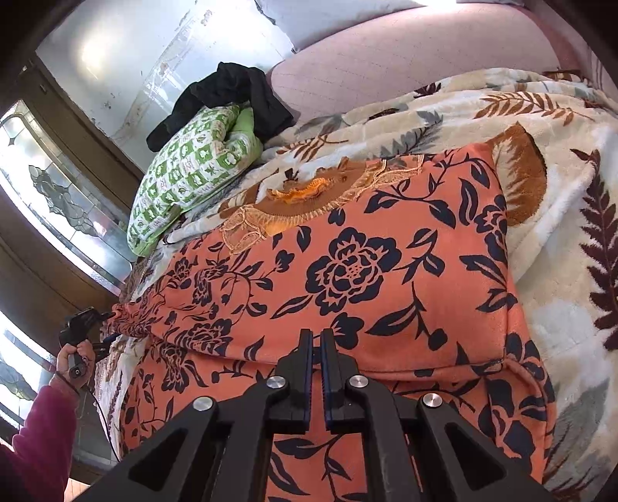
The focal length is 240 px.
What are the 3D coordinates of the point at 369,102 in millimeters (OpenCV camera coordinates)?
(102, -309, 344)

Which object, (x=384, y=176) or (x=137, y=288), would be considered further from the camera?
(x=137, y=288)

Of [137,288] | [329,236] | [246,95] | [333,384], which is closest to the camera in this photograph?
[333,384]

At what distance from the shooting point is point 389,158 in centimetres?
23.0

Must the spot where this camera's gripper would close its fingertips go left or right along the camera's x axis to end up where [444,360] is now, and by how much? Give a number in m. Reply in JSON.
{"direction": "right", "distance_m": 0.064}

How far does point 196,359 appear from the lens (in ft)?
0.659

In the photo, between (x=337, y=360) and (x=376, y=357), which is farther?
(x=376, y=357)

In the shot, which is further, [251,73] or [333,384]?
[251,73]

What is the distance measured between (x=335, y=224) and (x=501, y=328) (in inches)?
6.30

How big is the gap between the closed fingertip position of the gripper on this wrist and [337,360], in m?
0.035

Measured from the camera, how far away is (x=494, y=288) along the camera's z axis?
0.097 m

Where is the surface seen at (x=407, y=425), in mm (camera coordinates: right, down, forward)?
(31, 51, 62)

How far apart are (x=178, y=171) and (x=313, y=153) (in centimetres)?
29.9

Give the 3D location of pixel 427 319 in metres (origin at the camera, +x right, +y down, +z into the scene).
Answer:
(0.063, 0.027, 0.119)

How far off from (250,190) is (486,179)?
34.8cm

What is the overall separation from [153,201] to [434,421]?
637 millimetres

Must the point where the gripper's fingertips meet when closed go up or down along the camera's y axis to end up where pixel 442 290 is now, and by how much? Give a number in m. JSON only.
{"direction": "up", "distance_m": 0.026}

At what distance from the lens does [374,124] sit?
11.78 inches

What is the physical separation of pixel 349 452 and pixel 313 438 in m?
0.024

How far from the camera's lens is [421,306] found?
12.6cm

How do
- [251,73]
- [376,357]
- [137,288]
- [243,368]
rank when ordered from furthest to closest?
[137,288], [251,73], [243,368], [376,357]

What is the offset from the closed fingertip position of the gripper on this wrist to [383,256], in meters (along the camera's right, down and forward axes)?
(0.049, -0.047, 0.035)

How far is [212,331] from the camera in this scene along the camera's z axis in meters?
0.209

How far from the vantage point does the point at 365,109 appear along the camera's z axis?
0.350 metres

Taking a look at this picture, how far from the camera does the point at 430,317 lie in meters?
0.119

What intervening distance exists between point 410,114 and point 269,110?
291 mm

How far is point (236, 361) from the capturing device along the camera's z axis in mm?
176
